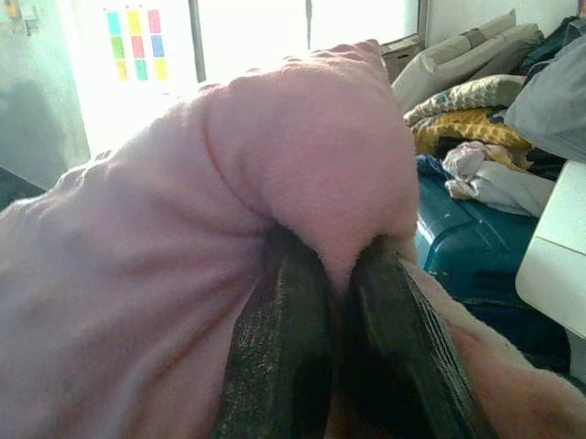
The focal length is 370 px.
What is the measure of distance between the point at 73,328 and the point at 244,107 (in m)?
0.06

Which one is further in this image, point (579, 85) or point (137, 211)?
point (579, 85)

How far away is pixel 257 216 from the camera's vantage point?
92mm

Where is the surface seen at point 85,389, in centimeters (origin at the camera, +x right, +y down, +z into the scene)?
(-4.1, 3.5, 7.4)

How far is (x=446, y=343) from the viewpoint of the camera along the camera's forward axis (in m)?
0.06

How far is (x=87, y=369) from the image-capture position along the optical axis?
0.07 metres

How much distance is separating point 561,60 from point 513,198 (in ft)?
0.97

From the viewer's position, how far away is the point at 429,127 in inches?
33.97

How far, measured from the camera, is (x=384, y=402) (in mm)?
62

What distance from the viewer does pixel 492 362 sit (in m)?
0.07

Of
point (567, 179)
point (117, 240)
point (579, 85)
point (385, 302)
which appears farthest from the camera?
point (567, 179)

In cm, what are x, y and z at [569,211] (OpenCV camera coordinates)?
(33.7, -0.5, 44.5)

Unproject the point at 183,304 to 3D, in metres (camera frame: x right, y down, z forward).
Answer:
(-0.025, 0.021, 0.086)

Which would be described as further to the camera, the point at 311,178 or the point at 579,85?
the point at 579,85

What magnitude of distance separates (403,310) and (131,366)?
0.06 meters

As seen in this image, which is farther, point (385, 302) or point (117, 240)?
point (117, 240)

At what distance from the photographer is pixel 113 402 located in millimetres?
73

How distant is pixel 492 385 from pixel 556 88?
389 mm

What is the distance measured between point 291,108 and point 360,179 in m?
0.02

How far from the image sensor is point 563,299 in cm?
43.5

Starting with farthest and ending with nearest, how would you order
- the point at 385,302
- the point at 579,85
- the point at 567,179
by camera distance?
the point at 567,179, the point at 579,85, the point at 385,302

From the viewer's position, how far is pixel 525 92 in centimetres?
45.8
